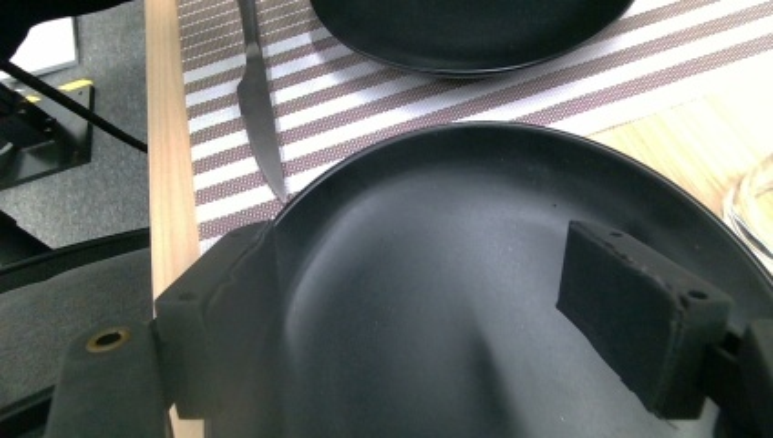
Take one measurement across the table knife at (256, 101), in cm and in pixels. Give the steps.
Actual span ≈ 2.2 cm
Edge pixels: (239, 105), (271, 99)
Apparent span = √((271 - 239)² + (105 - 99)²) = 33 px
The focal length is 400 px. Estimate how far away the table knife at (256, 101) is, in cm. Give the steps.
Depth = focal length · actual span / apparent span = 400 · 2.2 / 33 = 26.7 cm
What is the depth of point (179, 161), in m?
0.243
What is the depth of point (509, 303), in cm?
16.8
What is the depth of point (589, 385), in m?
0.150
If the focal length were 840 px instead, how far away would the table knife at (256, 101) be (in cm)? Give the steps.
Depth = focal length · actual span / apparent span = 840 · 2.2 / 33 = 56.0 cm
